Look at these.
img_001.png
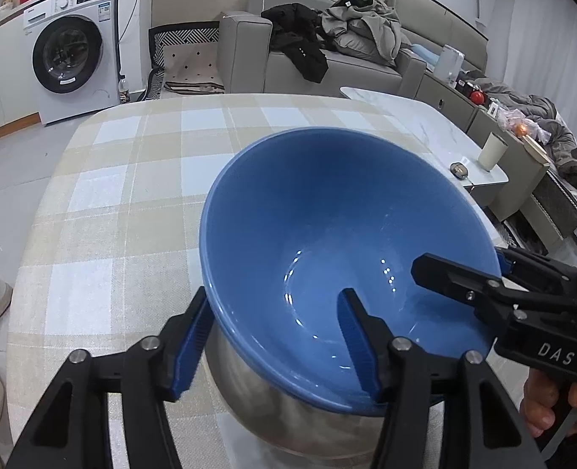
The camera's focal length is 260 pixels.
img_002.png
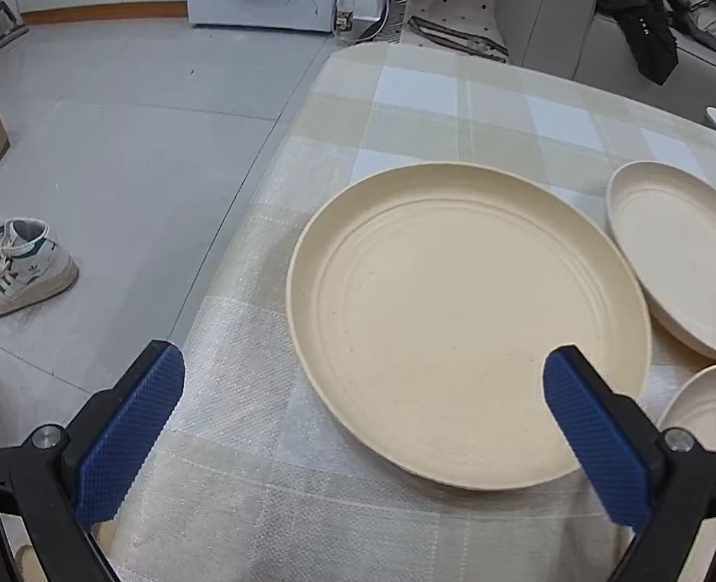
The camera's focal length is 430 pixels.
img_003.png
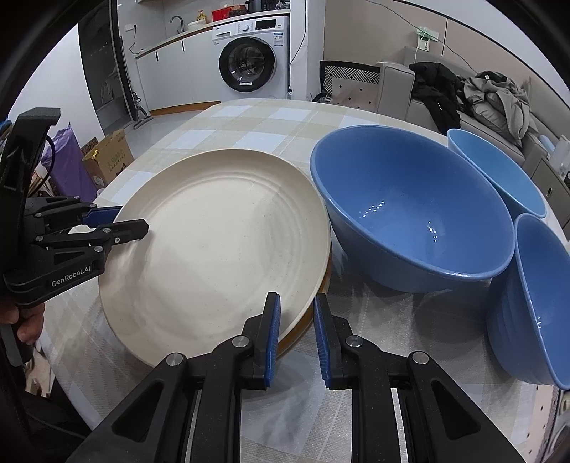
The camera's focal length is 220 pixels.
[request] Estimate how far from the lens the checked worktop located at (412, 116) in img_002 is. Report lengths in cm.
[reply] Roughly 41.8 centimeters from the viewpoint.
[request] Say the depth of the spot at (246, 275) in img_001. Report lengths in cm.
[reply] About 14.4 centimeters.
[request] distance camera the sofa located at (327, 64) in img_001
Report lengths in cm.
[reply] Looks like 173.1 centimeters.
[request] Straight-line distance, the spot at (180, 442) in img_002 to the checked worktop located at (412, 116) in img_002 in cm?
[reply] Estimated: 36.8 centimeters.
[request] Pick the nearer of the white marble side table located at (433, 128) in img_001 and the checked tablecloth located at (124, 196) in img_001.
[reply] The nearer one is the checked tablecloth.
